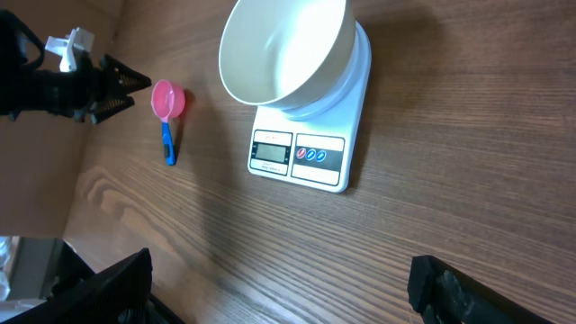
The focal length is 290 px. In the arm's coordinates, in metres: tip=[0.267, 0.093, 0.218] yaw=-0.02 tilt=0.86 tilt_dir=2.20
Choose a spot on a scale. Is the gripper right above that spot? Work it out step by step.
Scale: pixel (302, 140)
Spot straight below the gripper: (423, 241)
Gap right in the picture: about -0.123 m
Gap up in the picture: about 0.116 m
Picture right, in the arm's axes = (cos(yaw), sin(yaw)) = (cos(-0.02), sin(-0.02)) = (1.000, -0.020)
Picture up, in the arm's axes = (-sin(yaw), cos(yaw)) = (0.020, 1.000)
Move = gap right * picture right + gap up * picture up = -0.123 * (1.000, -0.020) + 0.116 * (0.020, 1.000) = (-0.121, 0.118) m
Target = tip + move = (0.267, 0.093) + (-0.121, 0.118) = (0.146, 0.211) m
Length of the move = sqrt((-0.121)^2 + 0.118^2) = 0.169 m
Lined up (within 0.02 m)? 0.169 >= 0.02, so no
